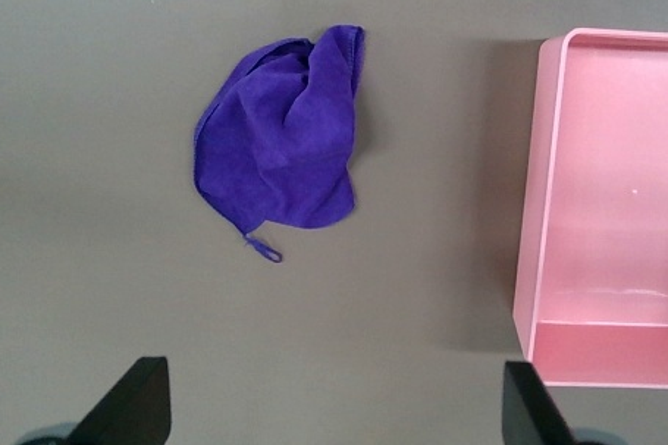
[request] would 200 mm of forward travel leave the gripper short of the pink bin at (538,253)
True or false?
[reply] True.
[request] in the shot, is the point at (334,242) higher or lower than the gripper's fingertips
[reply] Higher.
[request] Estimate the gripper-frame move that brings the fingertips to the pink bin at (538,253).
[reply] Right 153 mm, down 56 mm, forward 330 mm.
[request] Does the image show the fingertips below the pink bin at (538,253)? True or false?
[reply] True.
